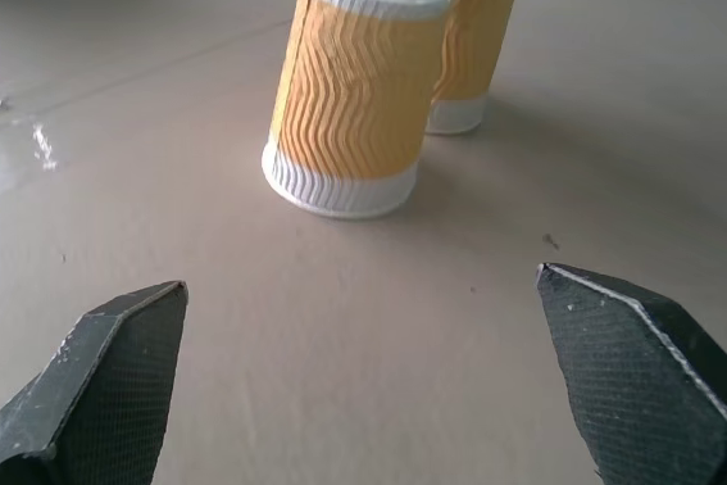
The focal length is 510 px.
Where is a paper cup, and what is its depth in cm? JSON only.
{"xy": [360, 68], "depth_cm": 17.5}
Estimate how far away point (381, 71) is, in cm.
17.6
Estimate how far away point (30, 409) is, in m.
0.061
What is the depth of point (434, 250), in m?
0.210
